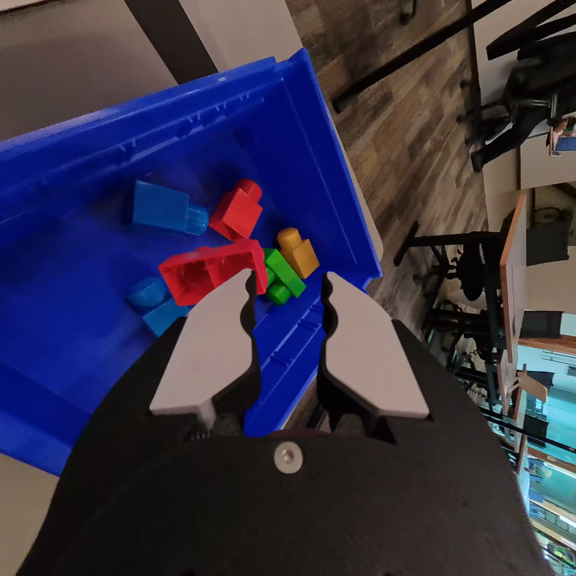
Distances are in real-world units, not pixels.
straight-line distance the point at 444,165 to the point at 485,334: 1.9 m.
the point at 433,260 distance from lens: 2.7 m.
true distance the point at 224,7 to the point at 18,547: 0.5 m.
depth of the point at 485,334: 2.4 m.
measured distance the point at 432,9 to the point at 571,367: 6.0 m.
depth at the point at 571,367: 4.5 m.
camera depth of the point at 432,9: 2.2 m.
